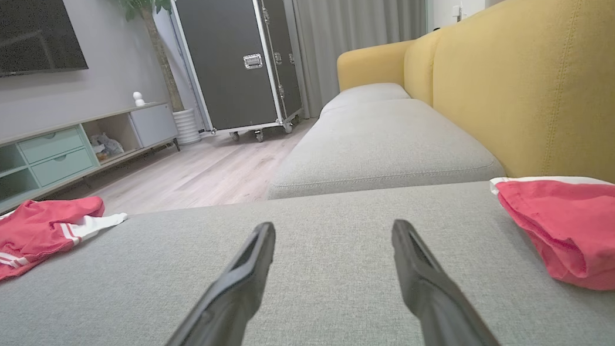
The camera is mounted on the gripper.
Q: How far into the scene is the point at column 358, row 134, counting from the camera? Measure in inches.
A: 33.8 inches
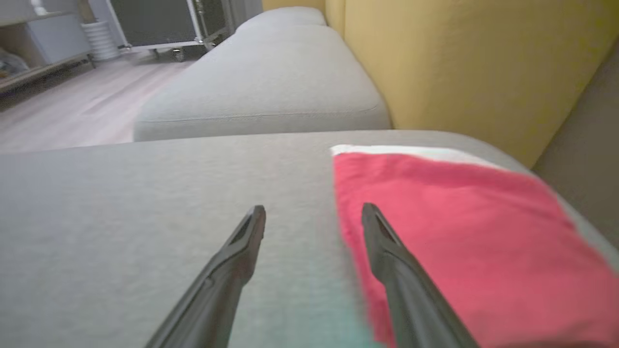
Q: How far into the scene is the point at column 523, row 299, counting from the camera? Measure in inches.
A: 4.2 inches
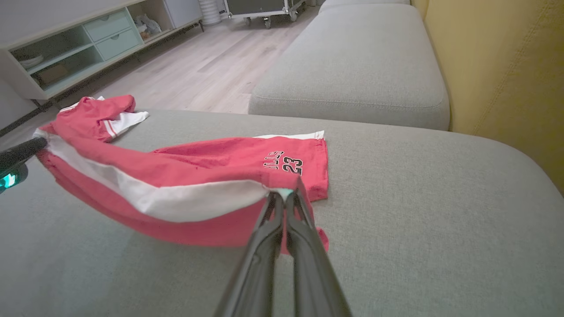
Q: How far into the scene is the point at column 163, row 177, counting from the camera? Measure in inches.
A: 5.9 inches
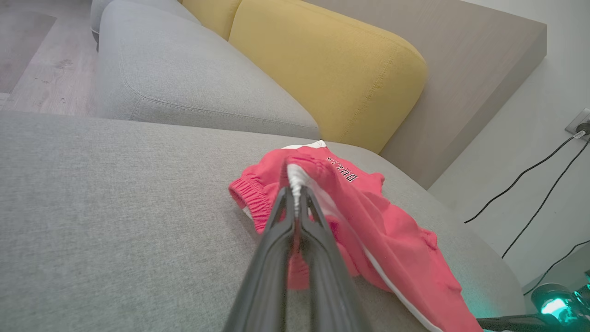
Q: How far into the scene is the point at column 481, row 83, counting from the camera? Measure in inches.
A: 28.3 inches
